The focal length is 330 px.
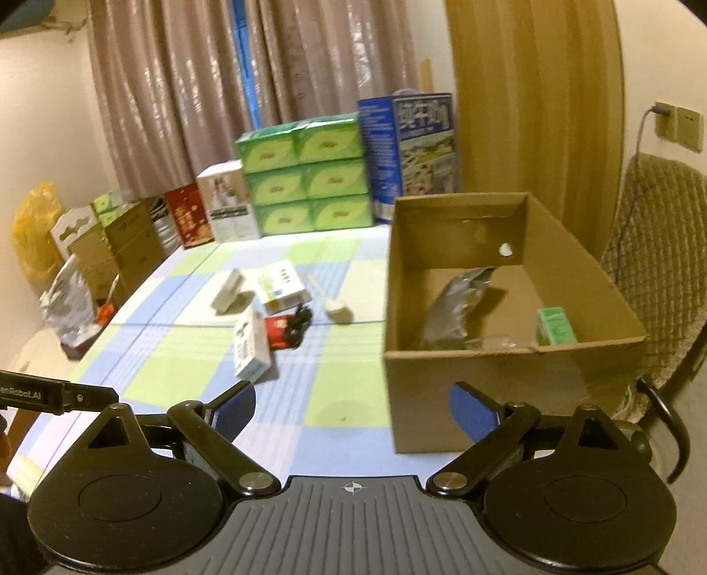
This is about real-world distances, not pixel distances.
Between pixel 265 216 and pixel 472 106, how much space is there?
55.4 centimetres

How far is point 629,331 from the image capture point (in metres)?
0.200

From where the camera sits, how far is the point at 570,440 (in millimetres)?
62

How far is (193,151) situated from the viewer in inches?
58.95

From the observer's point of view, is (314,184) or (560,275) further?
(314,184)

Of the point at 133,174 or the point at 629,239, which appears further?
the point at 133,174

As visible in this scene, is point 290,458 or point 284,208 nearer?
point 290,458

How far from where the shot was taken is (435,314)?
370 millimetres

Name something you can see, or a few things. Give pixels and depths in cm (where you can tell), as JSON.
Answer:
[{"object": "flat white box", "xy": [228, 292], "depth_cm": 50.0}, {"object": "blue box", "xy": [411, 146], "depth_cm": 60.6}, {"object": "green carton", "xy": [556, 326], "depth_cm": 30.4}, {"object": "open cardboard box", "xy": [423, 398], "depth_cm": 23.3}, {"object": "woven chair", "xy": [659, 266]}, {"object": "silver pouch", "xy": [460, 310], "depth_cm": 34.9}]

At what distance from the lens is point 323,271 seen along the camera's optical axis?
0.586 m

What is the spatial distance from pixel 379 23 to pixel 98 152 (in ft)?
5.985

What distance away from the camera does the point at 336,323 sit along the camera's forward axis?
1.536ft

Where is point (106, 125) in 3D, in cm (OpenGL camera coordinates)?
(-150.7, 110.9, -139.8)

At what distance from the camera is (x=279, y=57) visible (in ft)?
4.028

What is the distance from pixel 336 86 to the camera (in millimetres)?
1314

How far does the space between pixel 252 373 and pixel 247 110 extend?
147.8 cm

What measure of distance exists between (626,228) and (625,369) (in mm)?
671

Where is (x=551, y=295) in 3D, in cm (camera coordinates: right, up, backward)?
(26.6, 1.4, -38.3)
